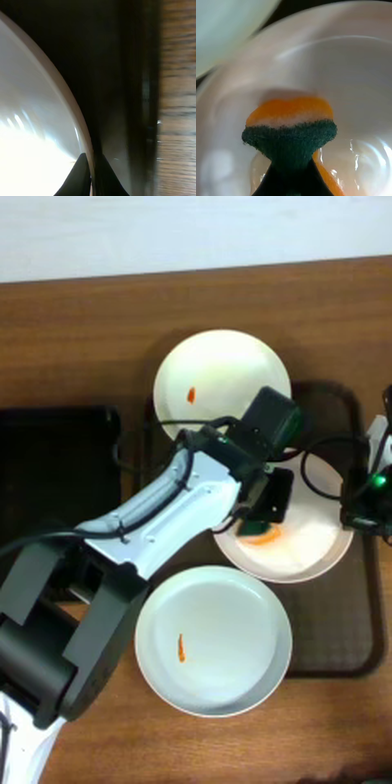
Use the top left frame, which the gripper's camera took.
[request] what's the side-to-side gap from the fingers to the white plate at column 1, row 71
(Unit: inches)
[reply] I'd say 2.0 in left.
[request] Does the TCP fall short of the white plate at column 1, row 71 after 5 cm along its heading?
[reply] no
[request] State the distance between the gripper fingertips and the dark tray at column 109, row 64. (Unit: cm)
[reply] Approximately 5.3 cm.
